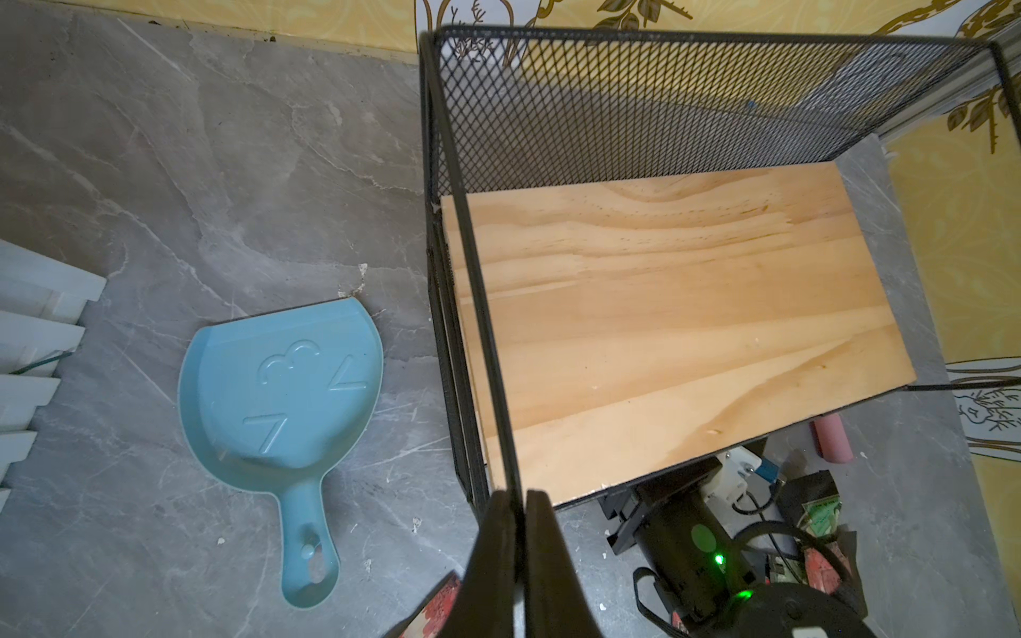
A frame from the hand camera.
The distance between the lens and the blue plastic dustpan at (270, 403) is 28.6cm.
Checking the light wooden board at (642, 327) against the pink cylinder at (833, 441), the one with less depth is the light wooden board.
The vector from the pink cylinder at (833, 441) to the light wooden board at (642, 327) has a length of 36.6cm.
